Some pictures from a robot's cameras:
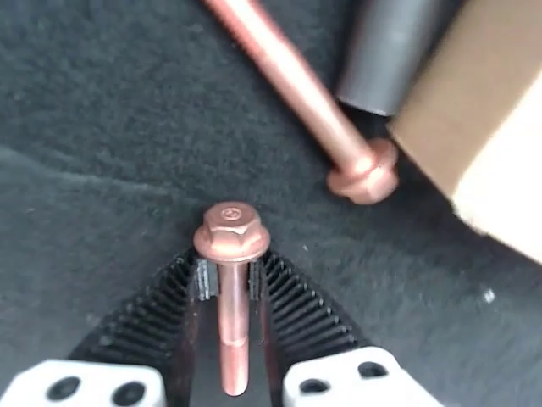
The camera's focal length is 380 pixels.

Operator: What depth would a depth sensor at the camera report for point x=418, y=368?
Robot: 0.152 meters
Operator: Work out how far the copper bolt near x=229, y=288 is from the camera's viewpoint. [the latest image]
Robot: 0.114 meters
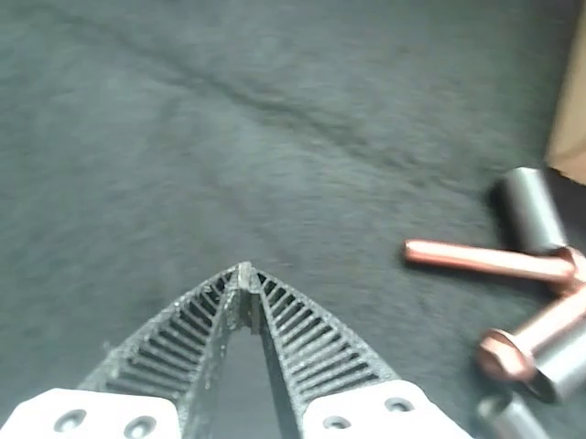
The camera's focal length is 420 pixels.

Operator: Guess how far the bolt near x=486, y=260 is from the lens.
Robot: 0.167 meters
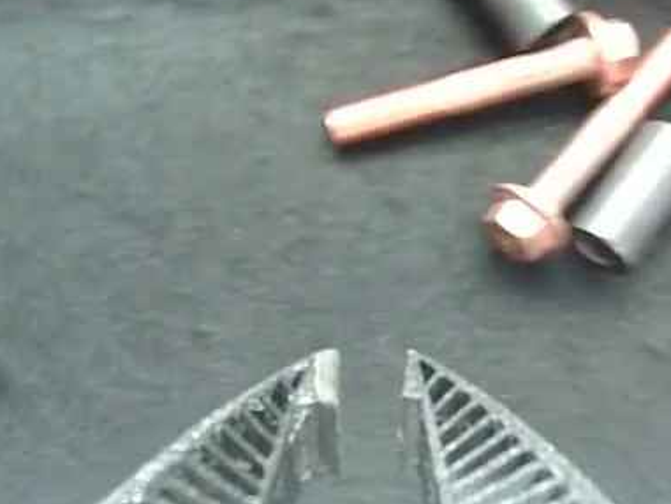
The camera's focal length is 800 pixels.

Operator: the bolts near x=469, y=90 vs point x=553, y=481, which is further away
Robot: The bolts near x=469, y=90
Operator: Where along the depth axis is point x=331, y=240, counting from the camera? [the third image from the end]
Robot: 0.121 meters
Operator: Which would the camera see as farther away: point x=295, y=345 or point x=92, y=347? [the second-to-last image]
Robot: Point x=92, y=347
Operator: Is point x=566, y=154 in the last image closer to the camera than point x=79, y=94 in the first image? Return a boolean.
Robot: False
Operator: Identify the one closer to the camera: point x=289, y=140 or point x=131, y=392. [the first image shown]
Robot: Point x=131, y=392
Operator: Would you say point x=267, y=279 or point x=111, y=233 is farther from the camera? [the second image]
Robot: Point x=111, y=233
